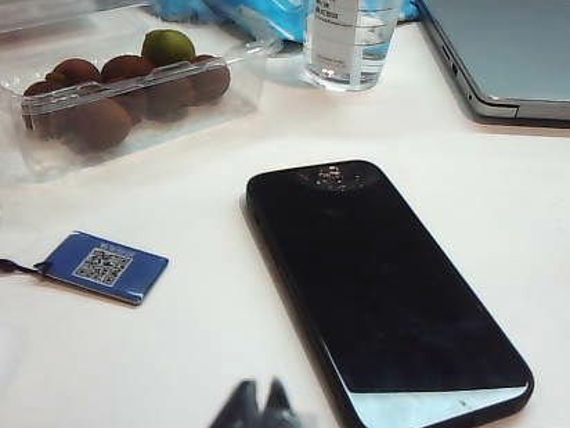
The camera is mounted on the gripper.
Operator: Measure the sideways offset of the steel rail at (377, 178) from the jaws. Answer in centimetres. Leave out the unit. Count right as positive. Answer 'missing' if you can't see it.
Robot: missing
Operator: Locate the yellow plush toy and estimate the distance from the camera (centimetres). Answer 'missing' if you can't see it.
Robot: missing
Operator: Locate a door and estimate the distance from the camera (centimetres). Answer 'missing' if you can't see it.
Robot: missing
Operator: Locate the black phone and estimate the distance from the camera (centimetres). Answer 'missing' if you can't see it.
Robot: (382, 298), 28.2 cm
